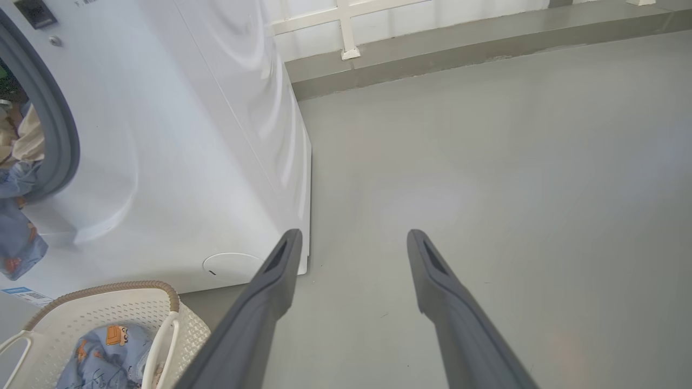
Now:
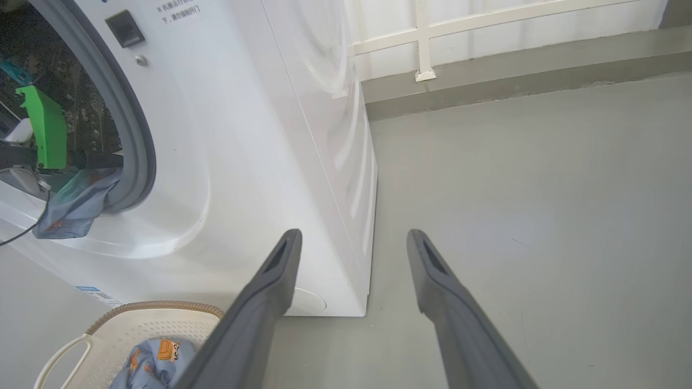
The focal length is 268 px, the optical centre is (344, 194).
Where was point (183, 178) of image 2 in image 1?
[108, 155]
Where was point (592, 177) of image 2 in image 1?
[489, 137]
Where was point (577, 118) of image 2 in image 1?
[480, 88]
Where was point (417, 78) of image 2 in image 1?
[343, 56]
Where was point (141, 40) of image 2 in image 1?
[54, 22]
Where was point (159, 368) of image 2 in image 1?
[109, 353]
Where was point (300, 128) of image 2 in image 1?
[217, 99]
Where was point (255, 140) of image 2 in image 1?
[175, 110]
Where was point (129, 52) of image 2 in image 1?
[42, 33]
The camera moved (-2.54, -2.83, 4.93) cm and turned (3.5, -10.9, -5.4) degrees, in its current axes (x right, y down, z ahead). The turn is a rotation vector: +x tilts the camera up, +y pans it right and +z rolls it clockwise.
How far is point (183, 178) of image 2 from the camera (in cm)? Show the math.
Same point in image 1: (108, 155)
Lens distortion: too large to triangulate
Estimated depth ≈ 27.4 cm
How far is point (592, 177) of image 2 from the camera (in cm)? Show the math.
Same point in image 1: (489, 137)
Lens distortion: too large to triangulate
Estimated depth ≈ 51.9 cm
